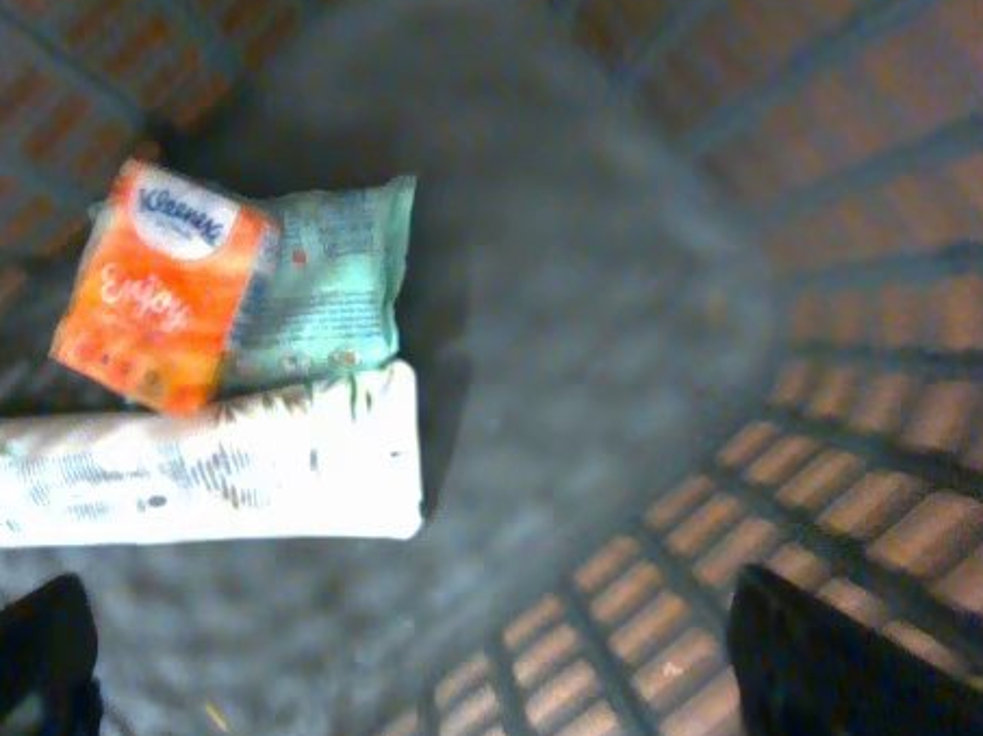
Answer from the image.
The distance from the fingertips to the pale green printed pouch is 18 centimeters.
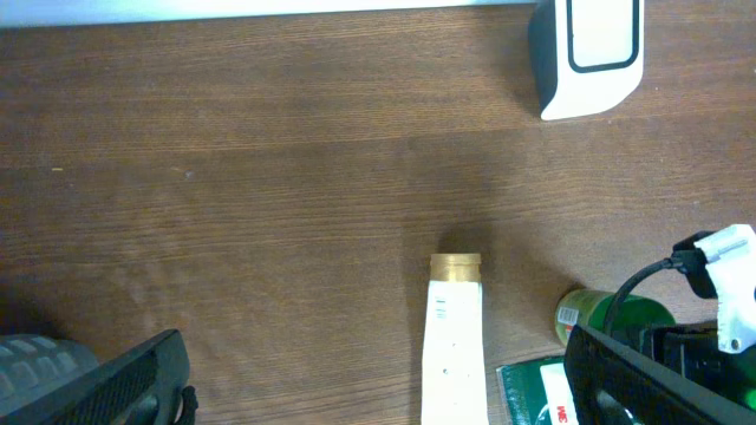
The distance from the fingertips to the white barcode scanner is 38 centimeters.
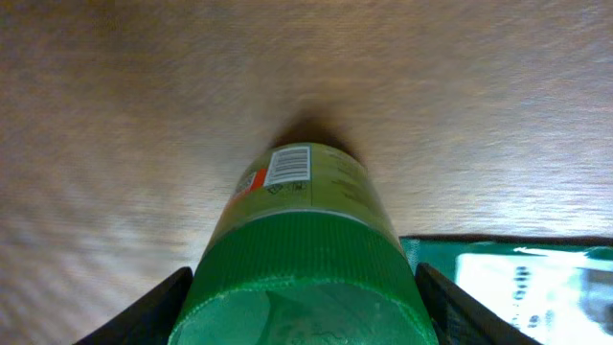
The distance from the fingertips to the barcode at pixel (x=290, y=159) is 4 centimeters.
